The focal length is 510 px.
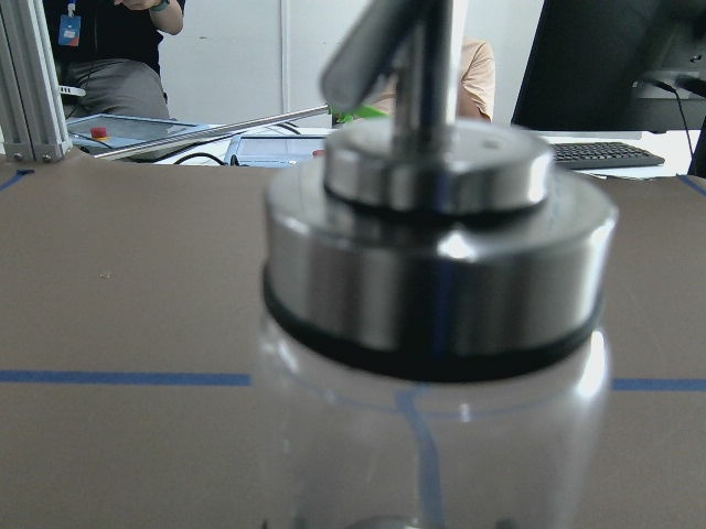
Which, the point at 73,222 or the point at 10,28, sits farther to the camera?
the point at 10,28

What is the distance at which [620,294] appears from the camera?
398 mm

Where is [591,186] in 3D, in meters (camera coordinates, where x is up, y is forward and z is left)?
(0.088, 0.591, -0.275)

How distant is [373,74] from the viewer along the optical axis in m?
0.27

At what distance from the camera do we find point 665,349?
1.100 feet

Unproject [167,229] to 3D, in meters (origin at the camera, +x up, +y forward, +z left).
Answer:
(0.030, 0.467, 0.171)

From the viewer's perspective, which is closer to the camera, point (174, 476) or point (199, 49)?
point (174, 476)

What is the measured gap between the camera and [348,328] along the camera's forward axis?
0.931ft

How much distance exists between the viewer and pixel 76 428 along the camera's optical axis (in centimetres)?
25.1

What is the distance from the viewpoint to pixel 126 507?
0.700 ft

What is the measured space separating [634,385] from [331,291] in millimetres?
188

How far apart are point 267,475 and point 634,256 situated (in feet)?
1.27

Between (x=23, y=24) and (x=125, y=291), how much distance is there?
369 mm

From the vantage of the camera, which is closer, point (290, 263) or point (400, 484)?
point (400, 484)

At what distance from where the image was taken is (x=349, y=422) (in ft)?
0.84

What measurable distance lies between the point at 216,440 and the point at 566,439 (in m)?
0.18

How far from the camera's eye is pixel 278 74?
93.70 inches

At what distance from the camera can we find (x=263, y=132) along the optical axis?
110.6 cm

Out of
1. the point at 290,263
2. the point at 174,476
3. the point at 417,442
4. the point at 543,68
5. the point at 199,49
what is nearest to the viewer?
the point at 174,476

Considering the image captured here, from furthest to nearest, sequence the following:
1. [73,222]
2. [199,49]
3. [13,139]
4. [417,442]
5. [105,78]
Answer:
[199,49], [105,78], [13,139], [73,222], [417,442]

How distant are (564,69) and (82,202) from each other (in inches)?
24.96

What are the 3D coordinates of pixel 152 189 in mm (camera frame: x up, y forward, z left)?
(81, 560, 221)

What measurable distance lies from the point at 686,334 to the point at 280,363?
279 millimetres
